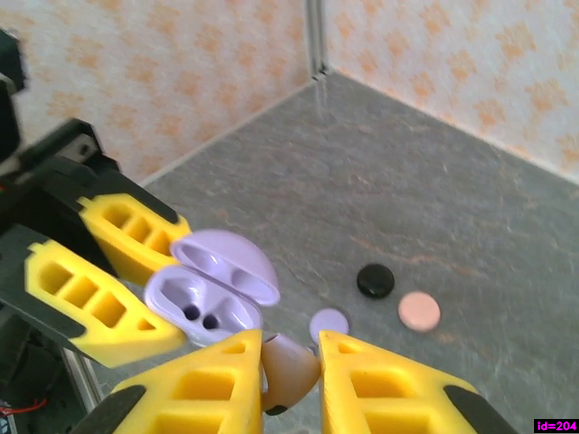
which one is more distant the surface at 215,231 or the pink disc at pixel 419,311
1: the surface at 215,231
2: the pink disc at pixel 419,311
2

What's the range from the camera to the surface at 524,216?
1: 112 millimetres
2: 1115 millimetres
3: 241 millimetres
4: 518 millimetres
4

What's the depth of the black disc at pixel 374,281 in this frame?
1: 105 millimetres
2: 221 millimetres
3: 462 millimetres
3

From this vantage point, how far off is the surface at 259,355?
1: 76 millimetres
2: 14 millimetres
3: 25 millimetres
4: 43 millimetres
1

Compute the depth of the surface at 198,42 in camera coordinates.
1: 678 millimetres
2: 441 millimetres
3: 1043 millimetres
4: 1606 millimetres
1

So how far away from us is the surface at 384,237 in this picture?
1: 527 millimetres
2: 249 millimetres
1

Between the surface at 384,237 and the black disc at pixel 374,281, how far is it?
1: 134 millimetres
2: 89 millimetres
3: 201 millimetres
2

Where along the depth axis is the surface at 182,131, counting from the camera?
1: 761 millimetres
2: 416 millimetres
1

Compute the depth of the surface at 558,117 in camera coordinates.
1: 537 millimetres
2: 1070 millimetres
1

